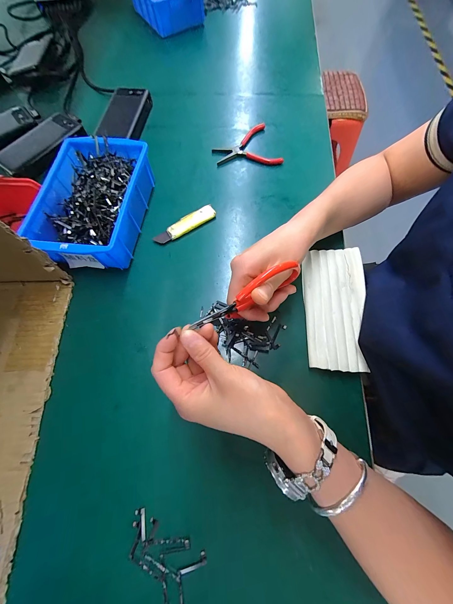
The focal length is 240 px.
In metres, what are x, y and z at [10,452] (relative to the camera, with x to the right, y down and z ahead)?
(-0.249, 0.173, 0.271)

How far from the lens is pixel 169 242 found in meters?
0.370

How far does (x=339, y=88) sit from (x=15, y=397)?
1.379 metres

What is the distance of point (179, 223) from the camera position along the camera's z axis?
14.79 inches

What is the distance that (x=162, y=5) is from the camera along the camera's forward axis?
55.0 centimetres

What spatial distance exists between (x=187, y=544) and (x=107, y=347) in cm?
23.5

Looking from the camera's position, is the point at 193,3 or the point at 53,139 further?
the point at 193,3

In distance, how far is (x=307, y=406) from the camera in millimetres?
276

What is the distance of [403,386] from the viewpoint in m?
0.238

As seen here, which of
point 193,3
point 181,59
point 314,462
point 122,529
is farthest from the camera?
point 181,59

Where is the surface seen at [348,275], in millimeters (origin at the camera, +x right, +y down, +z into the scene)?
(170, -37, 327)

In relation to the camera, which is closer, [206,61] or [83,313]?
[83,313]

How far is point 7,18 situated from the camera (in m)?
0.714

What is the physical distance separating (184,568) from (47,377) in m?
0.260

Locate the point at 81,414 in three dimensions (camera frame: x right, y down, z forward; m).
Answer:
(-0.178, 0.138, 0.289)

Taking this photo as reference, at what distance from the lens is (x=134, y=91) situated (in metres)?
0.485

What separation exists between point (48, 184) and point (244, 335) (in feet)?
1.200

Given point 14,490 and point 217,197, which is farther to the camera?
point 217,197

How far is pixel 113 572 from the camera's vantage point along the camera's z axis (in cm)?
24.0

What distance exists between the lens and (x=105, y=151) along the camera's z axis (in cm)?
37.6

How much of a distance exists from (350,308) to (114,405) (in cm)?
32.5

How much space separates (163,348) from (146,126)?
50.1 cm

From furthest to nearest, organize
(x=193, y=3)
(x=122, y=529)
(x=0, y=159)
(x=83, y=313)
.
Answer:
1. (x=193, y=3)
2. (x=0, y=159)
3. (x=83, y=313)
4. (x=122, y=529)
